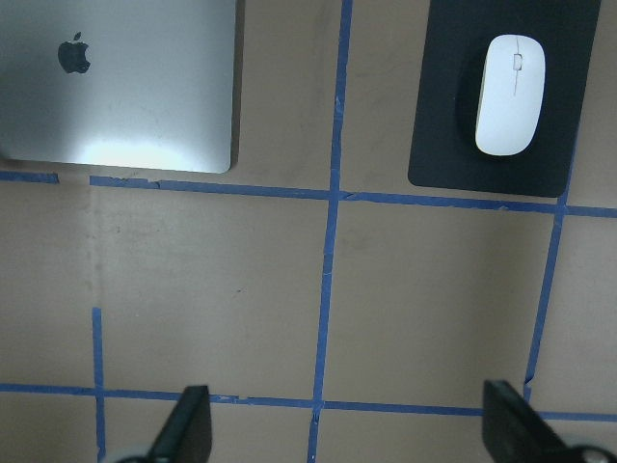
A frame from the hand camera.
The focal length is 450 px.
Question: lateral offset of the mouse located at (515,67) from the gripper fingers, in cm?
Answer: 17.8 centimeters right.

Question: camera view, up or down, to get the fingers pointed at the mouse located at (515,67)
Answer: Up.

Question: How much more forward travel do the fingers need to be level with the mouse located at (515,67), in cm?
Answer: Roughly 28.0 centimeters.

